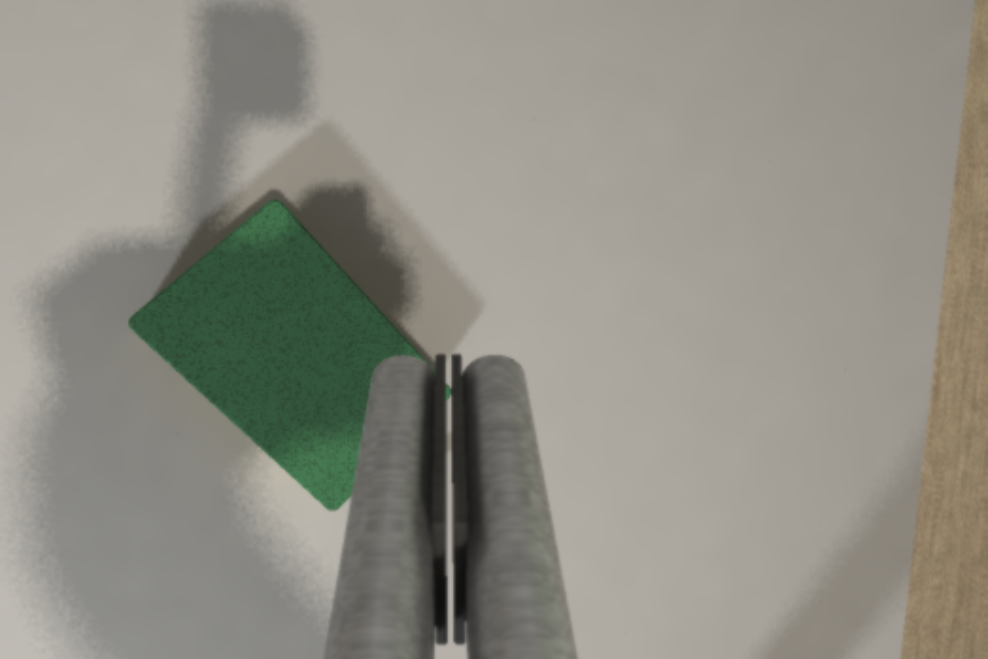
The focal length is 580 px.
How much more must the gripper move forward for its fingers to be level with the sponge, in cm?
12.2
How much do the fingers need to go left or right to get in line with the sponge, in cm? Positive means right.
-6.8
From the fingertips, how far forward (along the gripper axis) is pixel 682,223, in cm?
23.8
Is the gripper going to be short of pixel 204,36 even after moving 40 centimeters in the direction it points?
No
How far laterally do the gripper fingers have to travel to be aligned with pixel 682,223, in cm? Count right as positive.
13.5
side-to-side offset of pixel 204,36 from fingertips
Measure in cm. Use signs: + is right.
-10.1
